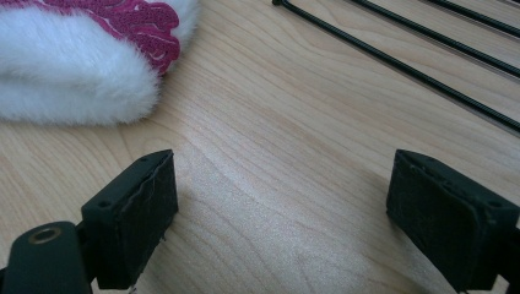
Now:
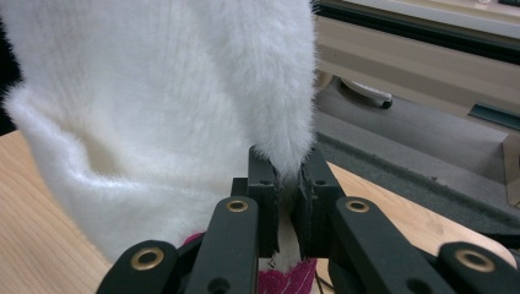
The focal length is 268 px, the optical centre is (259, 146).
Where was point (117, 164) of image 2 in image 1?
out of view
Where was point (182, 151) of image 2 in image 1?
out of view
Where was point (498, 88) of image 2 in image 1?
out of view
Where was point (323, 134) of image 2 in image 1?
out of view
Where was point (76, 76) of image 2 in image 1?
out of view
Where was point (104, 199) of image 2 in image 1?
out of view
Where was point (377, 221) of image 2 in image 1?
on the gripper
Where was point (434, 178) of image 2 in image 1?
out of view
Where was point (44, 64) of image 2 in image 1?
out of view
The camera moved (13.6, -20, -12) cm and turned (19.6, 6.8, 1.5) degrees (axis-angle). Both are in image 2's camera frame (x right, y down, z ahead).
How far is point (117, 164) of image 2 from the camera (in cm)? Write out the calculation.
Match in image 1: out of view, so can't triangulate
Depth ~ 16.2 cm
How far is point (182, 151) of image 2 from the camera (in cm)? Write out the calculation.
Match in image 1: out of view, so can't triangulate
Depth ~ 14.9 cm
